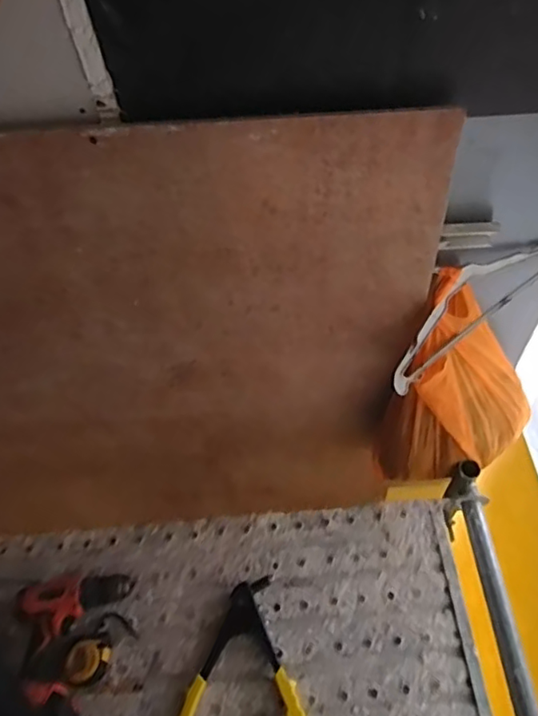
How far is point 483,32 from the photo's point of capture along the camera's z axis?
620 millimetres

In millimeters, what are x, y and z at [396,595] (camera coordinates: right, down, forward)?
(235, 425, 1106)

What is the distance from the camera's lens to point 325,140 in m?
0.702

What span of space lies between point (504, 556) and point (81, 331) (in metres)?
1.198

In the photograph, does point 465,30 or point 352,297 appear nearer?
point 465,30

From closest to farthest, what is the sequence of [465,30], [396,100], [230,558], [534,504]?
[465,30], [396,100], [230,558], [534,504]

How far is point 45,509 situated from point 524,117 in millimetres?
1456

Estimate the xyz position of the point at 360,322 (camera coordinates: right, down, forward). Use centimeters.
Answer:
(17.1, -6.9, 103.9)

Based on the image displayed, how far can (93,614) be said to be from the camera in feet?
3.666

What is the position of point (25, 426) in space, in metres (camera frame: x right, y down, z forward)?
(-0.535, 0.141, 1.320)

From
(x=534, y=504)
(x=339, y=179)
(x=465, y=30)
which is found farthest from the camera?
(x=534, y=504)

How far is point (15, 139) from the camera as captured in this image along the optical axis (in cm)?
69.0

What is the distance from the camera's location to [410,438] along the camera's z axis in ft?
3.842

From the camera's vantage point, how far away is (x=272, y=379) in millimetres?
1205

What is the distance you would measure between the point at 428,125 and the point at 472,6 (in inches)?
5.86

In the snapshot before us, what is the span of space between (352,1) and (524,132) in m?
0.325

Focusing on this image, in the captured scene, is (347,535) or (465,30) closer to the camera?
(465,30)

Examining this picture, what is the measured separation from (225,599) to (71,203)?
757 mm

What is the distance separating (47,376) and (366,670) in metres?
0.776

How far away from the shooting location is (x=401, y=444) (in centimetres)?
118.1

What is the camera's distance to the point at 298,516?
1.192 meters

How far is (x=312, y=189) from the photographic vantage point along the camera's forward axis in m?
0.767

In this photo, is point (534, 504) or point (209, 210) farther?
point (534, 504)
